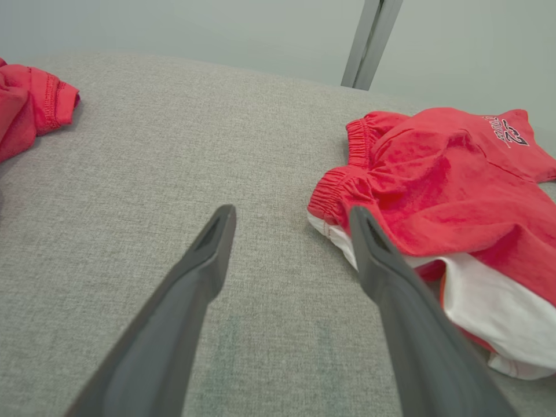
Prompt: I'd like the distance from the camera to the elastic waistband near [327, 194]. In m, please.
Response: 0.171 metres.

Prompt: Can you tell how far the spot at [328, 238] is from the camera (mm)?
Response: 186 millimetres.

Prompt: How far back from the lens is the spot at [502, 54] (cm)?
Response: 63.0 centimetres.

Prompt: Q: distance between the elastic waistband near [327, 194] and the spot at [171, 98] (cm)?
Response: 20.4 centimetres.

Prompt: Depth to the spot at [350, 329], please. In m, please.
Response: 0.154 metres.

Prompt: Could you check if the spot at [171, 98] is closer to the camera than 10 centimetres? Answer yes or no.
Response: No.

